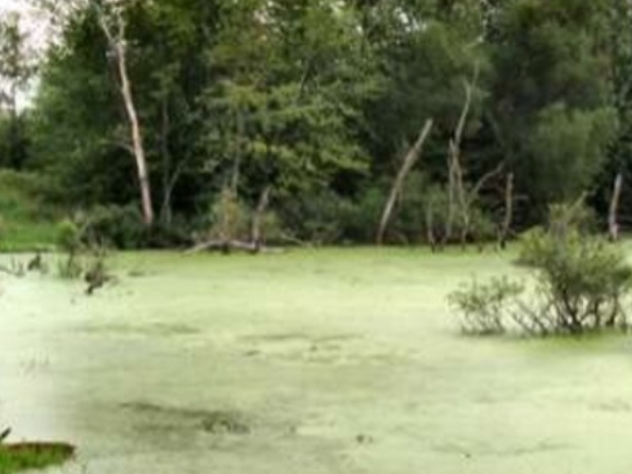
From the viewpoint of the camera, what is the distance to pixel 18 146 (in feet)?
114

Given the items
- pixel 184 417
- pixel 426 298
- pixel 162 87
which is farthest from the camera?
pixel 162 87

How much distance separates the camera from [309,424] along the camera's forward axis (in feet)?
24.5

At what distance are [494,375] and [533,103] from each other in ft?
61.5

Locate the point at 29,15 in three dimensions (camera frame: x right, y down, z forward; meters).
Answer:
(-5.53, -4.26, 28.66)

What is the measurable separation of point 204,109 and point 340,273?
9102 mm

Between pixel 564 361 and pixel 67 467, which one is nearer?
pixel 67 467

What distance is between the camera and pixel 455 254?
21.6 meters

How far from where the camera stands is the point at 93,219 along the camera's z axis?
2318 cm

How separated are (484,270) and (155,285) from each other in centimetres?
431

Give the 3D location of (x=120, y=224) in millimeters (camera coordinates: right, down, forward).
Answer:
(-3149, -191, 23699)

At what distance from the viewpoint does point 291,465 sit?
6.45 m

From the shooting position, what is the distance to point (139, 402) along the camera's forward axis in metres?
8.22

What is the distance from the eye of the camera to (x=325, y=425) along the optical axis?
741 cm

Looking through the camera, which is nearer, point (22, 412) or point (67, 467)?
point (67, 467)

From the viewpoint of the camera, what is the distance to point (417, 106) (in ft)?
85.9

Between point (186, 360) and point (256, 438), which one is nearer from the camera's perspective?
point (256, 438)

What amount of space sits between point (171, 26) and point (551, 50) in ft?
22.8

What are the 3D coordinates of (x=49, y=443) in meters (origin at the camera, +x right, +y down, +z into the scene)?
(-1.23, 0.95, 6.74)

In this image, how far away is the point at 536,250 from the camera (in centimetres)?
1132

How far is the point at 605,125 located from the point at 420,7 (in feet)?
13.2

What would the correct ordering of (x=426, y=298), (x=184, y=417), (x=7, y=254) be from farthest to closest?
(x=7, y=254) > (x=426, y=298) > (x=184, y=417)

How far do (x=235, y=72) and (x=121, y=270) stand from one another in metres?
7.91
